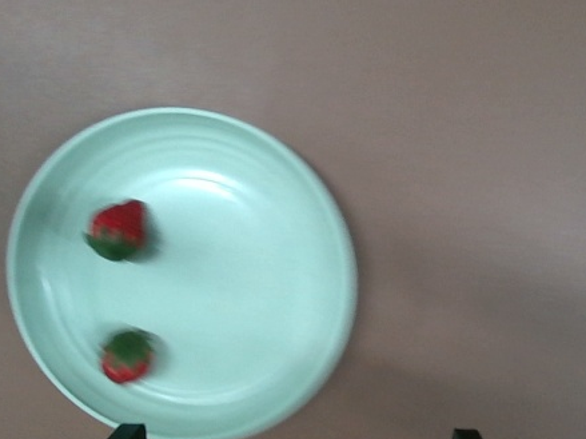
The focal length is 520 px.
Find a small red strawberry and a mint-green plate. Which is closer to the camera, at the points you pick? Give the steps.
Small red strawberry: at (116, 236), depth ≈ 28.5 cm
Mint-green plate: at (240, 286), depth ≈ 31.9 cm
Comparison: 28.5 < 31.9
Closer: small red strawberry
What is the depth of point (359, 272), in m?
0.324
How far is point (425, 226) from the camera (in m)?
0.320
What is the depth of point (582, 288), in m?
0.328
